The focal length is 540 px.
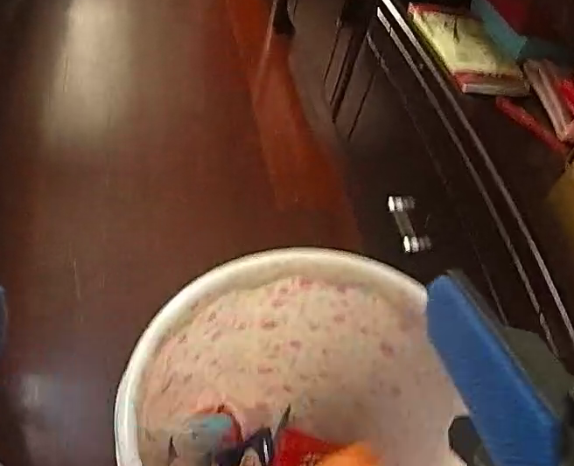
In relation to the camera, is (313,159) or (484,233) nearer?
(484,233)

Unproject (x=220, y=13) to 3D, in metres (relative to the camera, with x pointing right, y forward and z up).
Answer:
(-0.166, 1.286, 0.559)

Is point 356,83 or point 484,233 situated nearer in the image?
point 484,233

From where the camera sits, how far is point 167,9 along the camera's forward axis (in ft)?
4.101

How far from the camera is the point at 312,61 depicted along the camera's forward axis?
1.038 m

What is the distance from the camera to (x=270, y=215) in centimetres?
93.7

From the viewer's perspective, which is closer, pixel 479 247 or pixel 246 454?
pixel 246 454

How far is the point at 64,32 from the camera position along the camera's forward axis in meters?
1.104

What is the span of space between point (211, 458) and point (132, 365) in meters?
0.221

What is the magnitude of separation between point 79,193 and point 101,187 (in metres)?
0.041

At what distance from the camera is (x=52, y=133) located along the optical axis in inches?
36.42

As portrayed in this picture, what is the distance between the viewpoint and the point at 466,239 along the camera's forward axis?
0.584m

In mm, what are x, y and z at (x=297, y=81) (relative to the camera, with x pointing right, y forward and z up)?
(25, 1144, 329)

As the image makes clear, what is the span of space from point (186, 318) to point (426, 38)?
529 mm

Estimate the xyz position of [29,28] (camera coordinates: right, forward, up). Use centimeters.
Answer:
(-60.1, 108.5, 46.4)

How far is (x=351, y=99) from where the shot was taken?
87.1 cm

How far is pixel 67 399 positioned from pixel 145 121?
563mm

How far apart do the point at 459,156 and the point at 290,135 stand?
0.528 meters

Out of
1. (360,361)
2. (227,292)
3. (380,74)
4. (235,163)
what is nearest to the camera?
(227,292)

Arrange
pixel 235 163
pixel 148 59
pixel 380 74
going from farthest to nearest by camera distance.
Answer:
pixel 148 59 > pixel 235 163 > pixel 380 74

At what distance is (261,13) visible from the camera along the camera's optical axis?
4.338 feet

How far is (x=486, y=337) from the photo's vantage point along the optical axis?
0.093 meters

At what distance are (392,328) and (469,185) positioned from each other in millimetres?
264
